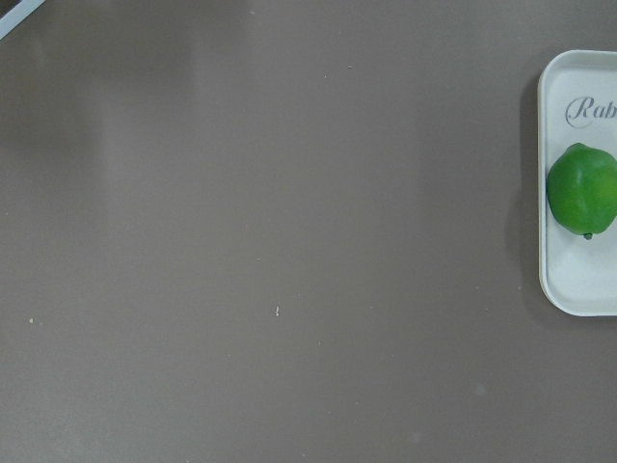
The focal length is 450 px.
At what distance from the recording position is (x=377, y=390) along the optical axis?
361 mm

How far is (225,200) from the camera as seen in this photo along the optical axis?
13.97 inches

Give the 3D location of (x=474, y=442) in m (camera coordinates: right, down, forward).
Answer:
(0.136, 0.171, 0.367)

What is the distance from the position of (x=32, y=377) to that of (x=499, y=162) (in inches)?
16.05

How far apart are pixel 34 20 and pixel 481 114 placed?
1.197 ft

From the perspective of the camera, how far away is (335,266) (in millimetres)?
361

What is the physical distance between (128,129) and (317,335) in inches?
8.64

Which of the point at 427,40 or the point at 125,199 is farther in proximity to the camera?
the point at 427,40

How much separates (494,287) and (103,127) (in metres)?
0.339

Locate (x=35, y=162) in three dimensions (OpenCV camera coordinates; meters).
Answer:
(-0.210, -0.055, 0.343)

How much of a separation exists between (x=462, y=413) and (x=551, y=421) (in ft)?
0.257

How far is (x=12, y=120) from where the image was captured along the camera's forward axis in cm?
34.3

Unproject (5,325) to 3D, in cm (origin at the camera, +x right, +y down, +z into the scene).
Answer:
(-23.0, 6.9, 33.8)

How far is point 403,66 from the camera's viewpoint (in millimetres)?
370

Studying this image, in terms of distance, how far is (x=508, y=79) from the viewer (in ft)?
1.239

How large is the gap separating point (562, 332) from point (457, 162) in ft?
0.551

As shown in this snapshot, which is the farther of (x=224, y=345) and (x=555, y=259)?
(x=555, y=259)

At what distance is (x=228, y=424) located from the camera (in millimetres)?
350

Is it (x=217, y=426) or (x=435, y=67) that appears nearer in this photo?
(x=217, y=426)

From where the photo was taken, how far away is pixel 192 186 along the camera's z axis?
13.89 inches

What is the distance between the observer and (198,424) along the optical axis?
34.8 centimetres
